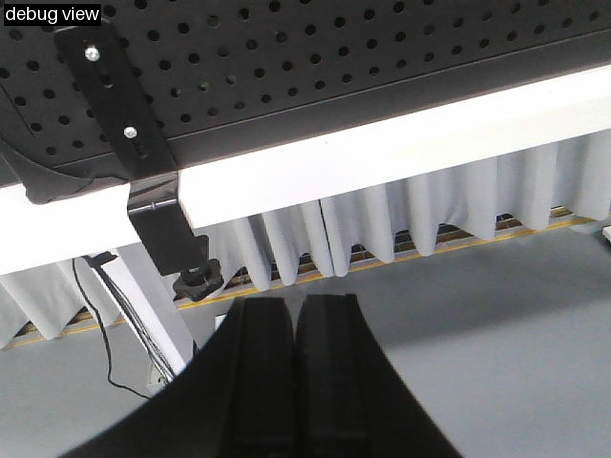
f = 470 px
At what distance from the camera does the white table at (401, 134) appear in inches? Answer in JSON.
{"estimate_in": 11.5}
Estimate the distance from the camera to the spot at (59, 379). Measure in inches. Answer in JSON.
{"estimate_in": 49.9}
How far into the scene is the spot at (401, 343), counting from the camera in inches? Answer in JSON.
{"estimate_in": 45.4}
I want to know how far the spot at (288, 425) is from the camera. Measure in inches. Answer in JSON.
{"estimate_in": 2.8}
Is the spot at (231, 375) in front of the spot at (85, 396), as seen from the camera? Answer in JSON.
{"estimate": true}
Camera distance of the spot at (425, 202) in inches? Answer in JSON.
{"estimate_in": 48.2}
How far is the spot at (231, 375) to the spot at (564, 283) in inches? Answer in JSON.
{"estimate_in": 51.8}
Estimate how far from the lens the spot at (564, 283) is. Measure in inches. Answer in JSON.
{"estimate_in": 46.8}
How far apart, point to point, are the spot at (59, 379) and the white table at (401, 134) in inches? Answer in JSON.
{"estimate_in": 51.1}
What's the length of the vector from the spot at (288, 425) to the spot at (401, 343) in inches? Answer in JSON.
{"estimate_in": 45.4}
